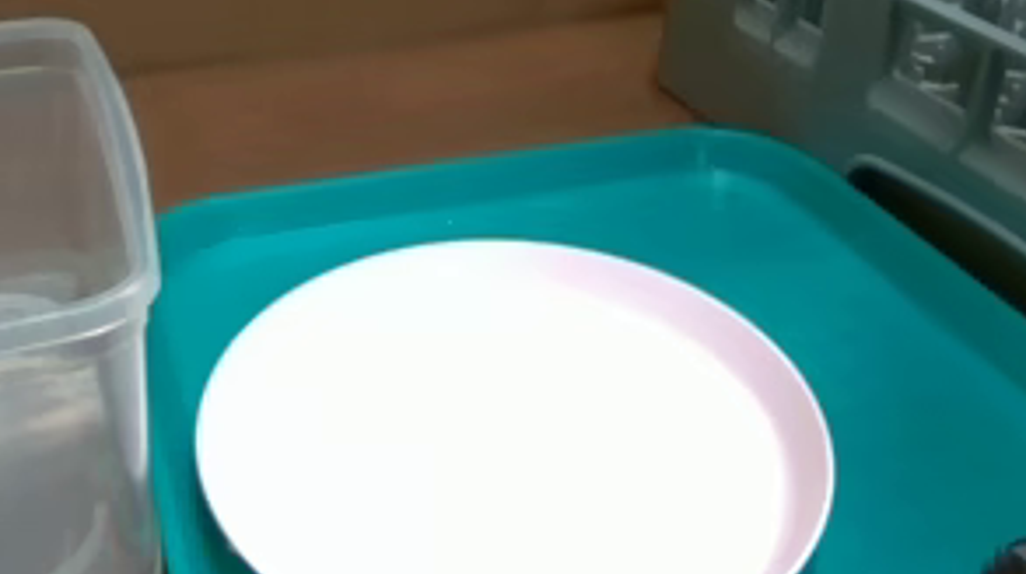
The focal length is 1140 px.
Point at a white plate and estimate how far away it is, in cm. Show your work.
Pixel: (516, 439)
Edge pixels: (209, 495), (816, 412)
Span in the image = sqrt((816 - 209)**2 + (495 - 412)**2) = 613 px
Actual span ~ 18.4 cm
Distance from the camera = focal length * actual span / span in the image = 1140 * 18.4 / 613 = 34.2 cm
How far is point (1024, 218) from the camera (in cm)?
40.9
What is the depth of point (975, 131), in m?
0.432
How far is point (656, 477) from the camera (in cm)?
34.5
